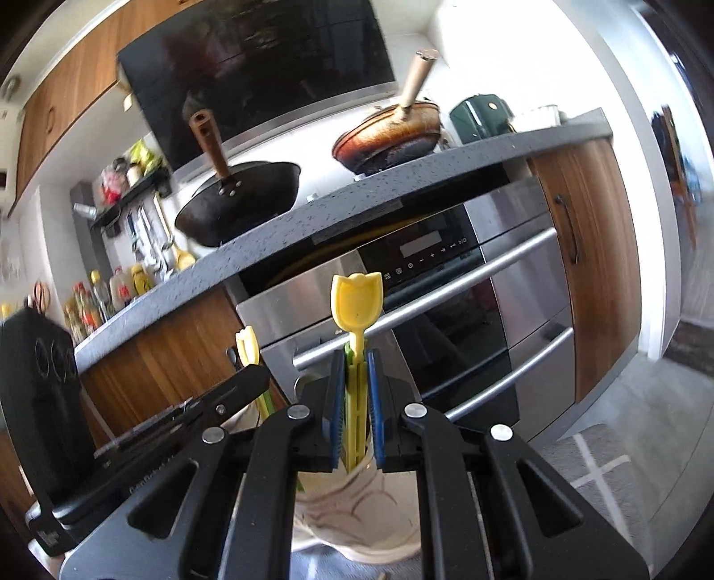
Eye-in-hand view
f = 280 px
Question: Check whether the distance from the camera to point column 563, row 319 exceeds 100 centimetres. Answer yes or no.
Answer: No.

Question: What depth does the camera see point column 416, row 67 at?
Answer: About 34.2 centimetres.

Question: From where the camera stands, is point column 274, row 285 or point column 168, row 162 closer?
Answer: Point column 274, row 285.

